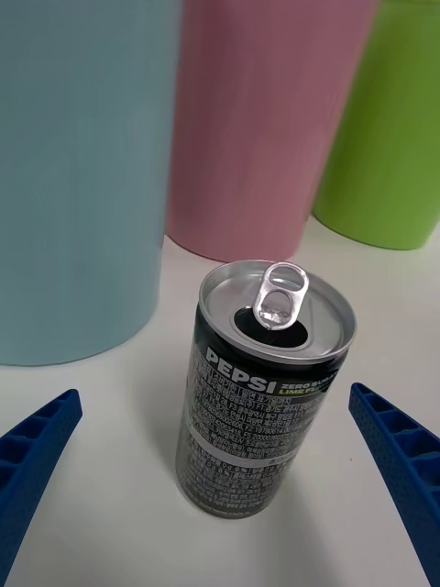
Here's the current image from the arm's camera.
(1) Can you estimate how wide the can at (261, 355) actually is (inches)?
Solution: 1.9 inches
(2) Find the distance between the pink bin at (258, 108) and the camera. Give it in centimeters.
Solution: 25.8 centimeters
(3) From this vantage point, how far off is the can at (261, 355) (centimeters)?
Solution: 10.1 centimeters
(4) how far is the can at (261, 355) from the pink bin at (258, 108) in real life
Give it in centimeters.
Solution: 21.9 centimeters
